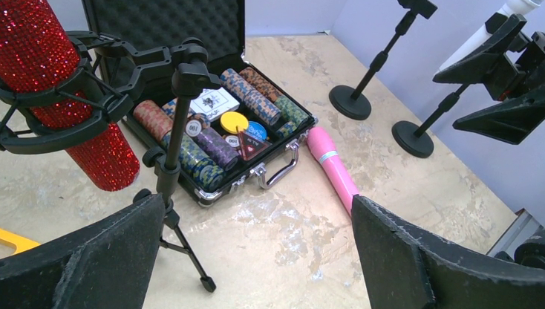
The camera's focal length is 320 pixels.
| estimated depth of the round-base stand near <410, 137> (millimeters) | 750 |
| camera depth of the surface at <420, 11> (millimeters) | 585 |
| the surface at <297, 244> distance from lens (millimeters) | 478 |
